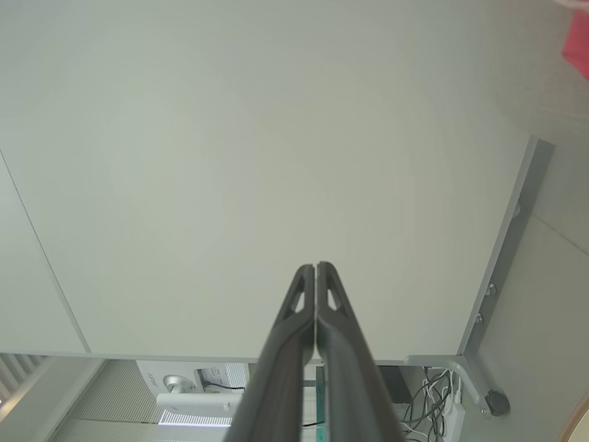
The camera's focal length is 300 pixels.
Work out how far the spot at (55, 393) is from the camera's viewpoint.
186.9 cm
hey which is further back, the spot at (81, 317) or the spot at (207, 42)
the spot at (81, 317)
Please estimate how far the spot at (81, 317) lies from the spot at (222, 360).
42.4 cm
